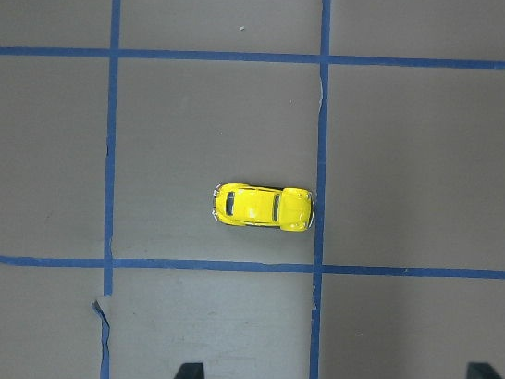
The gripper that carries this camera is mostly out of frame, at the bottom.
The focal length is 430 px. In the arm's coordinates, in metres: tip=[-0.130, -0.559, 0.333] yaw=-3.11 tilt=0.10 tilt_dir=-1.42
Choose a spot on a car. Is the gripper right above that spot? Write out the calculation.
Car: pixel (241, 204)
Where the gripper would land: (313, 268)
Offset right in the picture ~ -0.078 m
Offset up in the picture ~ 0.073 m
Picture right, in the arm's axes = (cos(yaw), sin(yaw)) = (cos(-3.11), sin(-3.11)) = (-1.000, -0.032)
Picture up, in the arm's axes = (-sin(yaw), cos(yaw)) = (0.032, -1.000)
Move = offset right * picture right + offset up * picture up = -0.078 * (-1.000, -0.032) + 0.073 * (0.032, -1.000) = (0.080, -0.071) m
Goal = tip + move = (-0.130, -0.559) + (0.080, -0.071) = (-0.050, -0.630) m
Distance to move = sqrt(0.080**2 + (-0.071)**2) = 0.107 m
Lined up (within 0.02 m)? 0.107 >= 0.02, so no
